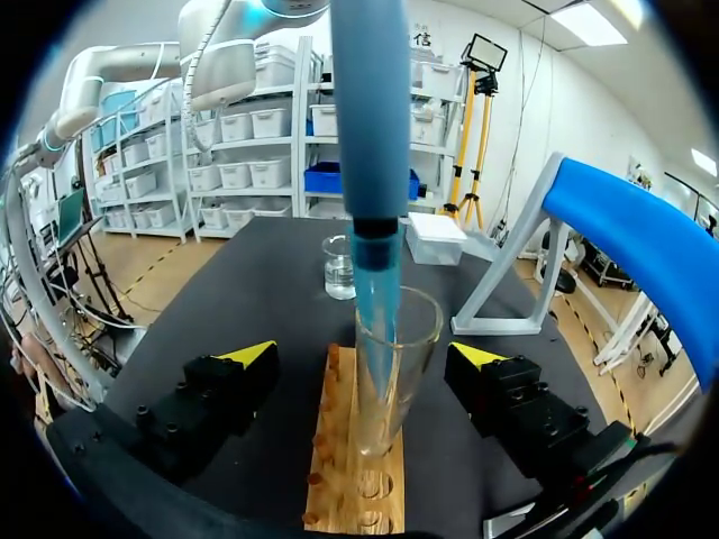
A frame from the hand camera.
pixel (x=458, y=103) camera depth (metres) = 1.371
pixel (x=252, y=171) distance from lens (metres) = 1.668
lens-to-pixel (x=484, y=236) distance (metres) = 0.559
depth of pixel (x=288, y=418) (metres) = 0.197
